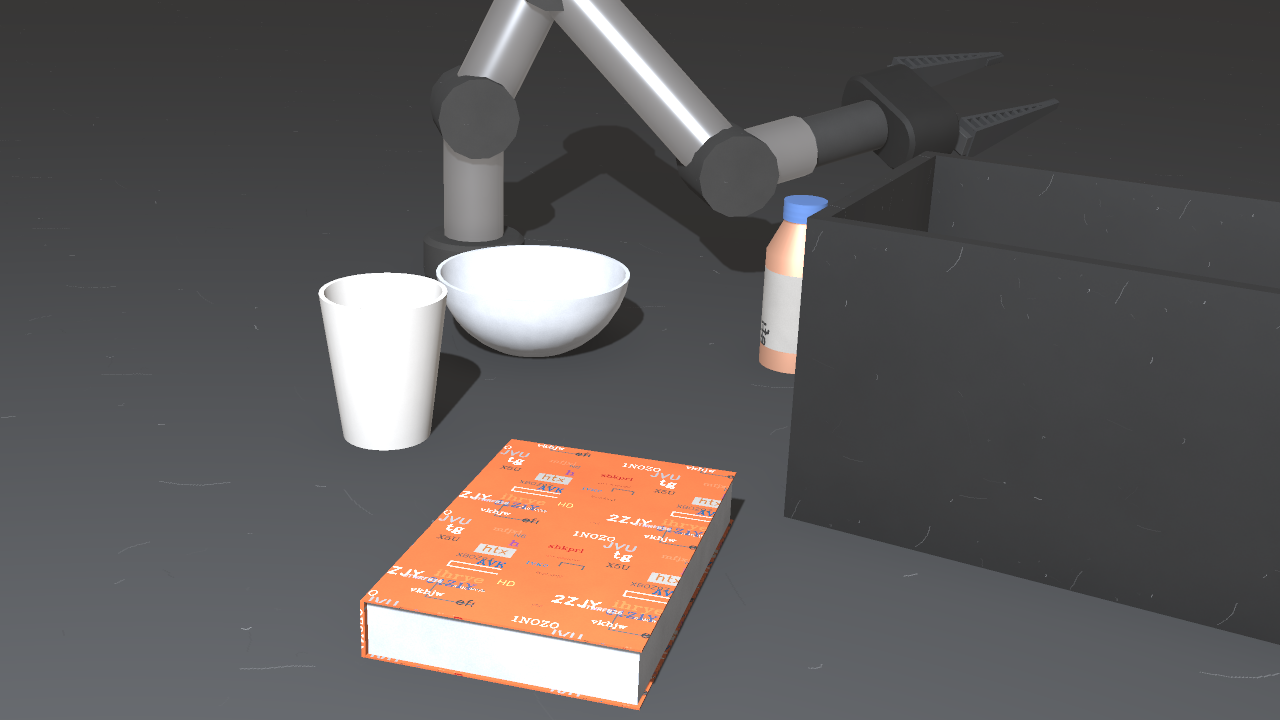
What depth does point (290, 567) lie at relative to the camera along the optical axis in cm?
72.7

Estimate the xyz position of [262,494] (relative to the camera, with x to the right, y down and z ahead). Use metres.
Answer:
(-0.209, 0.075, 0.803)

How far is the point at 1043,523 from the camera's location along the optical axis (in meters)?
0.729

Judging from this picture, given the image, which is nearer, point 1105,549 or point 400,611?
point 400,611

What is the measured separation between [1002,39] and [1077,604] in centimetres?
217.0

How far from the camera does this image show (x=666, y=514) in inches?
28.79

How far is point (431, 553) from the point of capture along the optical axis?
0.684m

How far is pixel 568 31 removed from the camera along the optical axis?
112.0 cm

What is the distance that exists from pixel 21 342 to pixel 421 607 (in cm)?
51.9

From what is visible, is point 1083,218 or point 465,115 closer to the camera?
point 1083,218

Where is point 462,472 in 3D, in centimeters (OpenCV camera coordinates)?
(-10.3, 6.5, 83.9)

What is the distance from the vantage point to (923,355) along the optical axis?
73.3cm

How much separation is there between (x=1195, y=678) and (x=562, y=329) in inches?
18.79

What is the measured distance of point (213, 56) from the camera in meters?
2.200

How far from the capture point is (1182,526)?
696mm

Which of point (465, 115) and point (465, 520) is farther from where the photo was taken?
point (465, 115)

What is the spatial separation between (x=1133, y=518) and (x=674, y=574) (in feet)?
0.748
